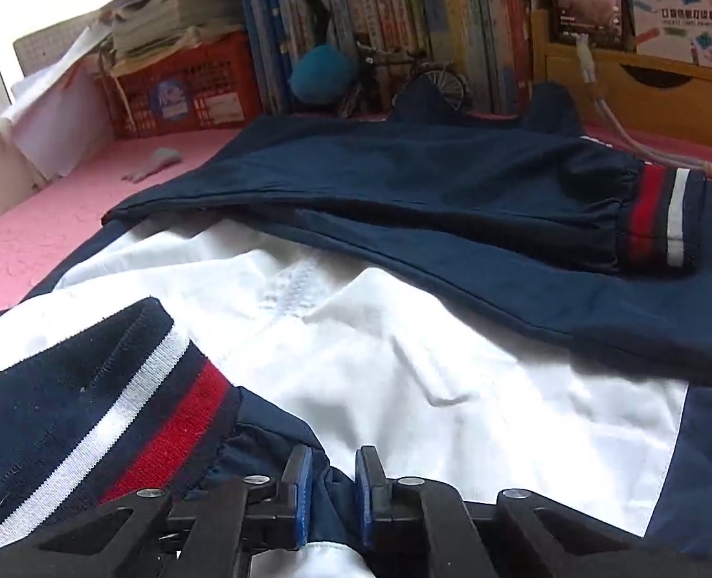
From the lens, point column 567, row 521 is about 73 millimetres away.
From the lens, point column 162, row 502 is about 79 millimetres away.
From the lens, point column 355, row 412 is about 171 millimetres away.
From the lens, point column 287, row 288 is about 253 millimetres away.
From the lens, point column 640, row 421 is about 145 millimetres away.
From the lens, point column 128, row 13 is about 598 millimetres away.
